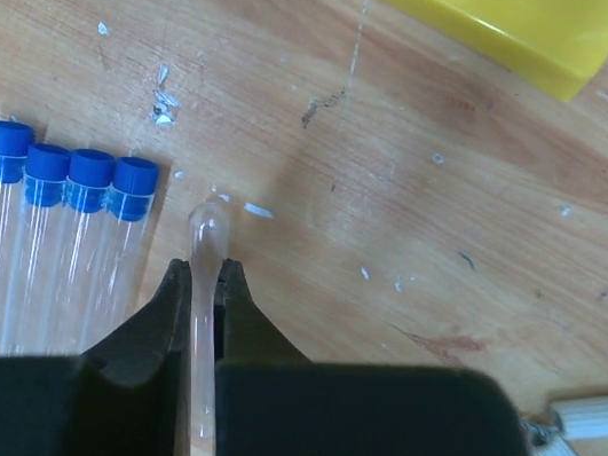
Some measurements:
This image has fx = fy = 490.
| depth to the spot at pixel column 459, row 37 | 0.137 m |
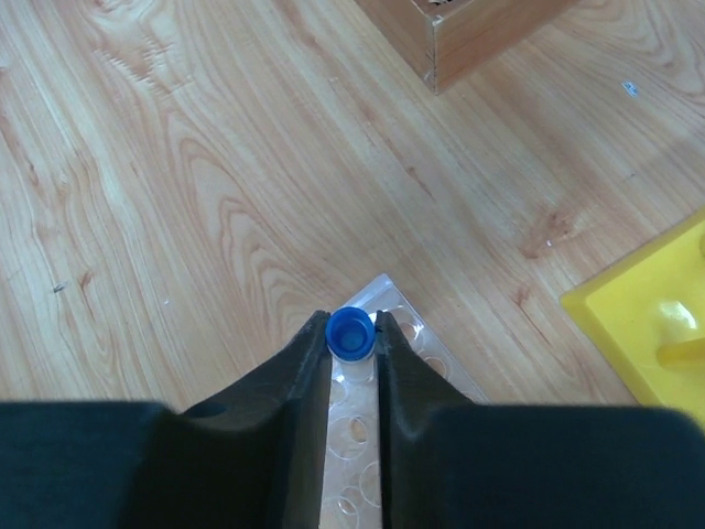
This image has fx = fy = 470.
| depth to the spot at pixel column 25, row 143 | 0.267 m |
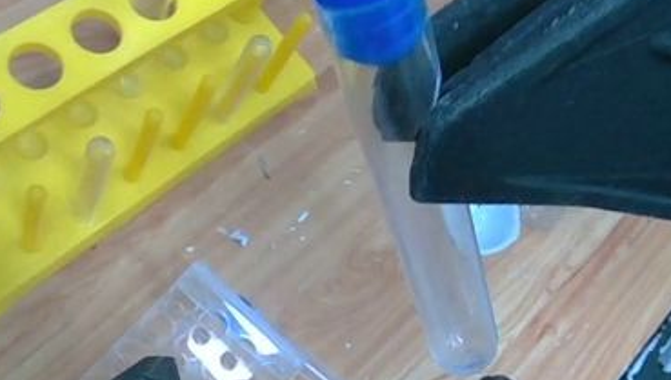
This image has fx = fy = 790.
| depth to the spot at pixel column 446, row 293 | 0.129 m |
